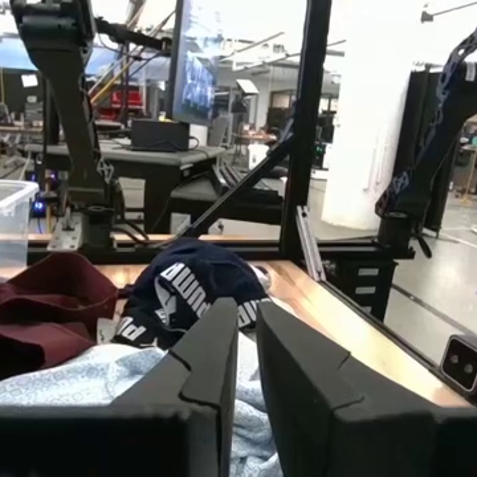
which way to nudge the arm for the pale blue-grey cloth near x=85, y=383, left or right left
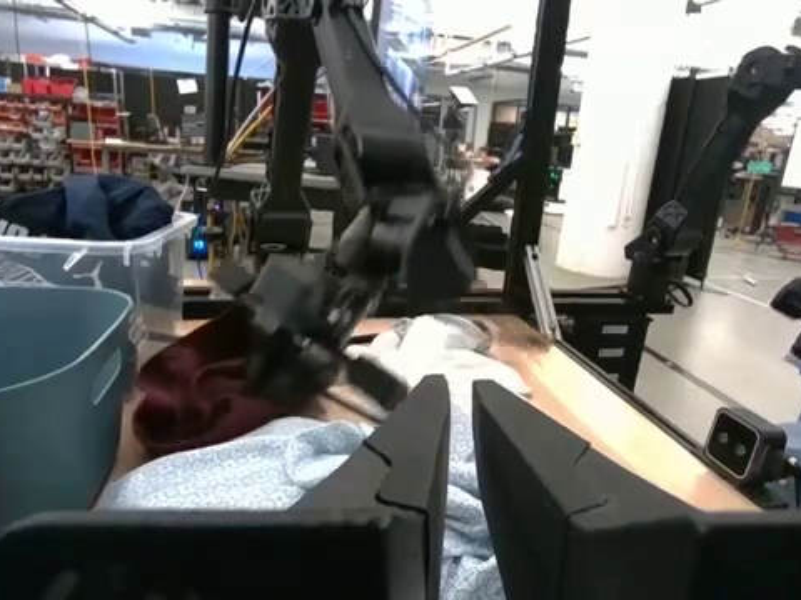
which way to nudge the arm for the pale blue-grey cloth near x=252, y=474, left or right left
